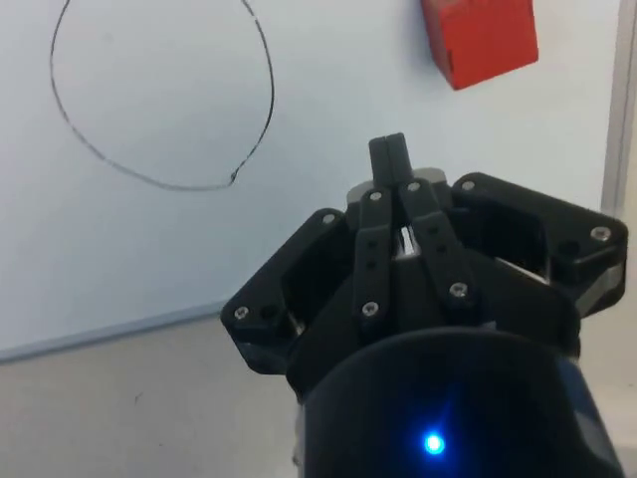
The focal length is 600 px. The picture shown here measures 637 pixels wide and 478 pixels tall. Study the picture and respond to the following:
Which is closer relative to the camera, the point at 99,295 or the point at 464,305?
the point at 464,305

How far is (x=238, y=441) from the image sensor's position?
634mm

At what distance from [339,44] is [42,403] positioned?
427mm

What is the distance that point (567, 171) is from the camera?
449 mm

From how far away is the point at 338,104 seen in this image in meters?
0.396

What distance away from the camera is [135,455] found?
2.079 feet

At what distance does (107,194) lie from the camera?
42.5 centimetres

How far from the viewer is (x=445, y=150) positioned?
0.427 m

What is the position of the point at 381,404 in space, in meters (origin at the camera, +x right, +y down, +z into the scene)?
(0.011, 0.028, 0.109)

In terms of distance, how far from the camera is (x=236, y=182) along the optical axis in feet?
1.402

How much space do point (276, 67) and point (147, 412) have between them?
1.223 feet

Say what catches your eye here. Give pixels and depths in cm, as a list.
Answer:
- hand-drawn circle [160, 95]: 38.2 cm
- red cube [480, 38]: 32.6 cm

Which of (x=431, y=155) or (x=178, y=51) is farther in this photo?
(x=431, y=155)

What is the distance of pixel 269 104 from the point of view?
0.392 metres

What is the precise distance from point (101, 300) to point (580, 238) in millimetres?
415

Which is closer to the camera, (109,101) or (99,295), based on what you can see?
(109,101)

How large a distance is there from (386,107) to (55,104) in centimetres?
21.0

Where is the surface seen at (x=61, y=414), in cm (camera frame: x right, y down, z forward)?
(-24.6, 15.7, 58.0)
